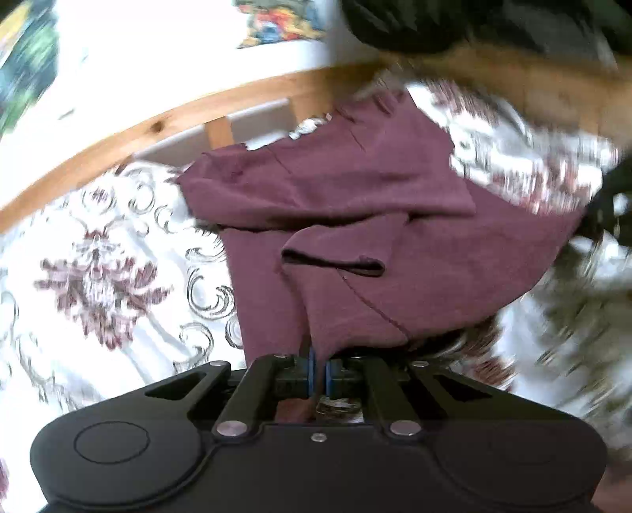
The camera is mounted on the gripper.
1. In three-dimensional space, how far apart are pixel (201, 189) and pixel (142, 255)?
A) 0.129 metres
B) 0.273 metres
A
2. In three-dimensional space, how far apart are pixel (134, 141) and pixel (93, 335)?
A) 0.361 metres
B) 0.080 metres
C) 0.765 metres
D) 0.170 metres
A
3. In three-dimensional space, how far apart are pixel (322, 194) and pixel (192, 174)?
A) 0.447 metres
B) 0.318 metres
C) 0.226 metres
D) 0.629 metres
C
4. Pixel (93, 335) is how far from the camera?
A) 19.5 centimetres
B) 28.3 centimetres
A
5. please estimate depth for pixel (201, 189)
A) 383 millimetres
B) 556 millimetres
A
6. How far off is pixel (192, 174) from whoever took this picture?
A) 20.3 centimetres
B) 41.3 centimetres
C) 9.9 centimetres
B
